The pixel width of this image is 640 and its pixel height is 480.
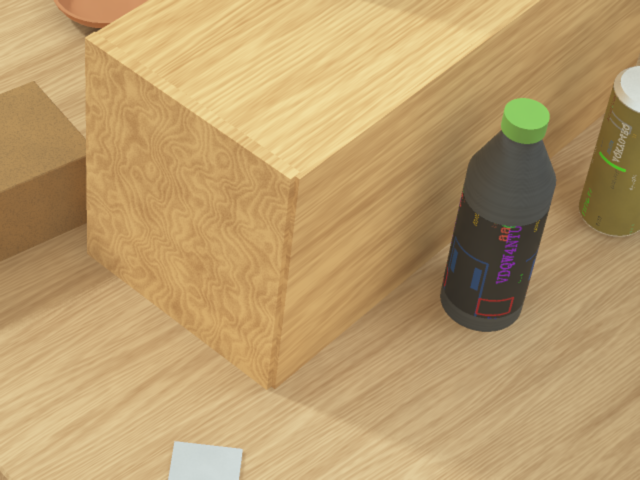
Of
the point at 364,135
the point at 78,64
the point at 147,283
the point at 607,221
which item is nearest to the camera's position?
the point at 364,135

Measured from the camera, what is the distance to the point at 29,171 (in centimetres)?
119.8

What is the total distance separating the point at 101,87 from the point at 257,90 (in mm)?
109

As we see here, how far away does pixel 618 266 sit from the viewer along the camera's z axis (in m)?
1.285

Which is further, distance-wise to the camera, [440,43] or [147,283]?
[147,283]

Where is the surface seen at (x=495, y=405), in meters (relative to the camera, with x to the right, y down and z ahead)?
(0.122, 0.115, 1.184)

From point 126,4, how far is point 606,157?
437mm

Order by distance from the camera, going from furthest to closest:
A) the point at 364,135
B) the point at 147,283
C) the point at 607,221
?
the point at 607,221, the point at 147,283, the point at 364,135

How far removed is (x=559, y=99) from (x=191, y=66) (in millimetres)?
341

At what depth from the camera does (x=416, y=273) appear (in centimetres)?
126.2

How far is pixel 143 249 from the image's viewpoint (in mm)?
1187

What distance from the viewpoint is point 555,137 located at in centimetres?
134.2

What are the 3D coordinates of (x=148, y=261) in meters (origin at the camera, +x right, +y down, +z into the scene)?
(-0.120, 0.015, 1.191)

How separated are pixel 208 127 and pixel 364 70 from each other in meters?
0.115

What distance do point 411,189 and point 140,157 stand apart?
0.188m

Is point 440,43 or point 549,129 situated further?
point 549,129

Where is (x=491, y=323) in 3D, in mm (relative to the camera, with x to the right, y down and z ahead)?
(123, 60, 1222)

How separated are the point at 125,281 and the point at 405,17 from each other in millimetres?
280

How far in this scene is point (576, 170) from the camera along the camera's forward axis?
4.439 ft

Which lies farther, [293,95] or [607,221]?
[607,221]

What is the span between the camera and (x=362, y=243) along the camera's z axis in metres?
1.155

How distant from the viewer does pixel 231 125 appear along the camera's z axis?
1.052 metres

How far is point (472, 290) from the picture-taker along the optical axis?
1201 mm
